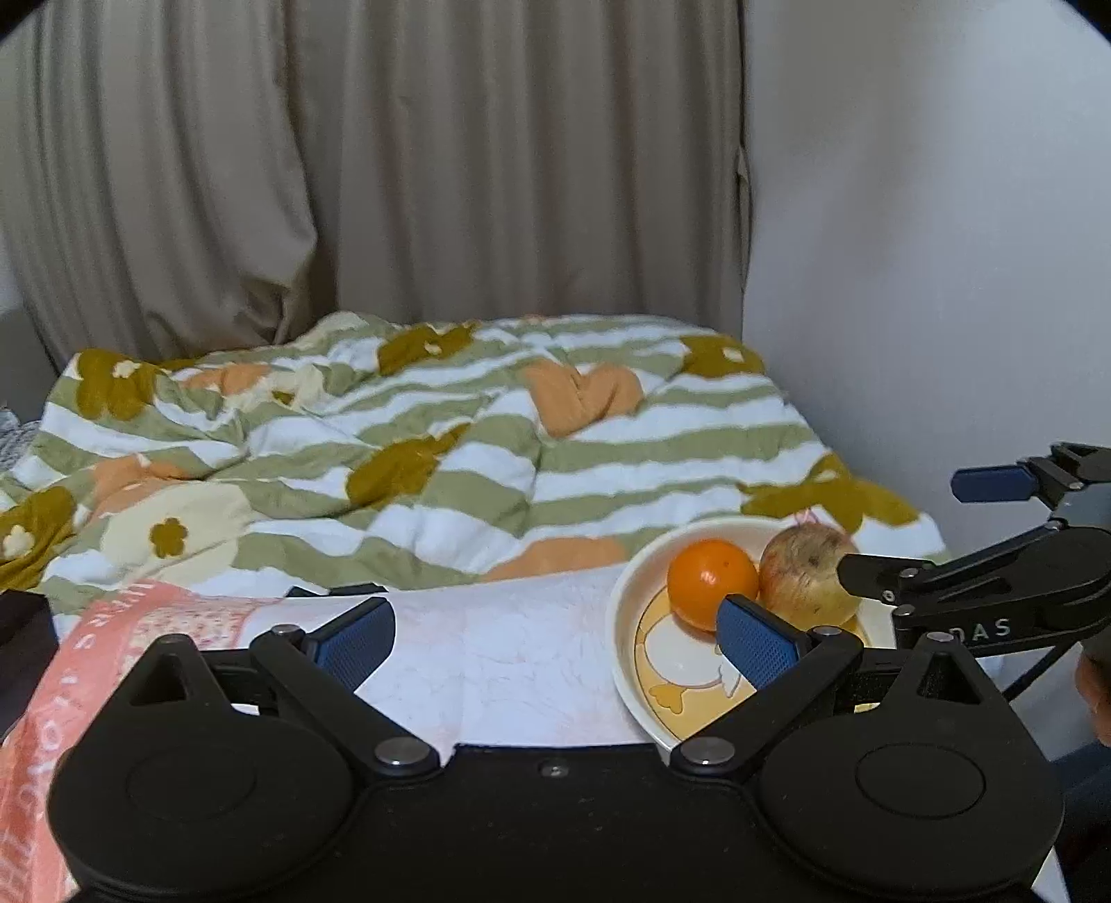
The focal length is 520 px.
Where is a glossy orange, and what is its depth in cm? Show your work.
Location: (712, 569)
Edge pixels: (672, 610), (746, 553)
Size in pixels = sqrt((746 - 672)^2 + (610 - 553)^2) = 93 px
Physical size ≈ 5.7 cm
Distance from the camera = focal length * physical size / size in pixels = 520 * 5.7 / 93 = 31.9 cm
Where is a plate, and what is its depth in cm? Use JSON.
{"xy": [673, 675], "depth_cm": 28.7}
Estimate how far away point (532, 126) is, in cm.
102.8
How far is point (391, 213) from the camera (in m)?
1.129
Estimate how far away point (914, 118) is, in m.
0.522
